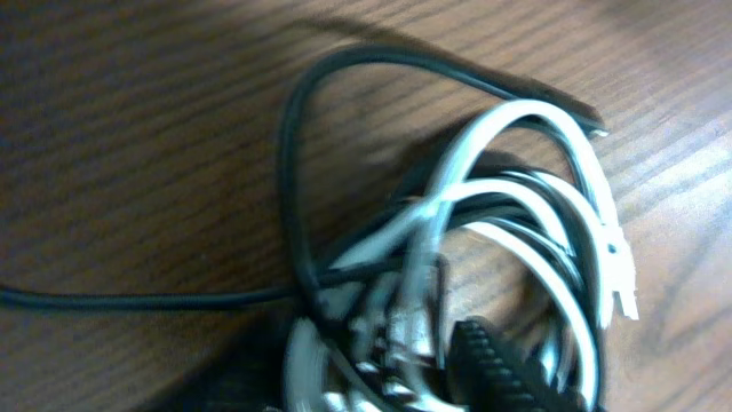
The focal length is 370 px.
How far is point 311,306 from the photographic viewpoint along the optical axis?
93 mm

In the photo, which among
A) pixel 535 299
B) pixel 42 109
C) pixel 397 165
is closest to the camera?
pixel 42 109

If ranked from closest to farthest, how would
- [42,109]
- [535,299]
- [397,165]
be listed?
[42,109] < [397,165] < [535,299]

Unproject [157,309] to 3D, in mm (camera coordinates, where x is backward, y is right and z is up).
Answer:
(-87, -50, -24)

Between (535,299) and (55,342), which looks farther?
(535,299)

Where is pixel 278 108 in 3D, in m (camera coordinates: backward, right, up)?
(-0.090, -0.022, 0.024)

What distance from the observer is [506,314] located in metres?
0.123

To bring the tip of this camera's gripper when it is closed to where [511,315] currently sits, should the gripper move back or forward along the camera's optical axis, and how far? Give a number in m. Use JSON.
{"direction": "forward", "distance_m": 0.028}

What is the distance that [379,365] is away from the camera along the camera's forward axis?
95 mm

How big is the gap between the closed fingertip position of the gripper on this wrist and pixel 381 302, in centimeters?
1.0

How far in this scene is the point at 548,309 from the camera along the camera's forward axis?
0.419 feet

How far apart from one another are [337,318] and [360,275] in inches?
0.50

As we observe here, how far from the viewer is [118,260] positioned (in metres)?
0.083

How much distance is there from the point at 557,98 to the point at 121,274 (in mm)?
131

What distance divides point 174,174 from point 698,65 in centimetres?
18.1

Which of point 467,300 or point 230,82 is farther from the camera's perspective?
point 467,300

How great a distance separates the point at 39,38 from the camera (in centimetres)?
7.3

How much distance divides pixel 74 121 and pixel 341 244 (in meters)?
0.064

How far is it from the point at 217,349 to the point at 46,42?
7.6cm

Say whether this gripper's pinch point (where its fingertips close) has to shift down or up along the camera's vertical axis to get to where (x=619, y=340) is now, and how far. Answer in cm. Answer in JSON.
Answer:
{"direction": "down", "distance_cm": 1.9}

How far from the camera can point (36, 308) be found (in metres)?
0.079

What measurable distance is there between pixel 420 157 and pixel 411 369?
56 mm

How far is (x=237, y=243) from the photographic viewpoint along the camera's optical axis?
91mm

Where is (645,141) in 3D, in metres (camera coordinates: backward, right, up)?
(-0.133, 0.100, 0.024)

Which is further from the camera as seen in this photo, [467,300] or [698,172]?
[698,172]

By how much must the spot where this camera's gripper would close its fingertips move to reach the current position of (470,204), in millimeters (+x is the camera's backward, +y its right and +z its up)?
(-7, 29, 34)

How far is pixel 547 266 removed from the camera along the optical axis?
0.373ft
